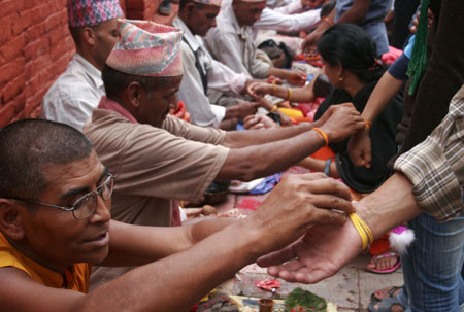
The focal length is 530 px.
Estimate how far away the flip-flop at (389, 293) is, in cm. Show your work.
Opposite edges: (370, 297), (402, 288)
Real size ≈ 23.0 cm
Apparent size = √((402 - 370)² + (297 - 288)²) = 33 px
Distance = focal length × real size / apparent size = 530 × 23.0 / 33 = 369.4 cm
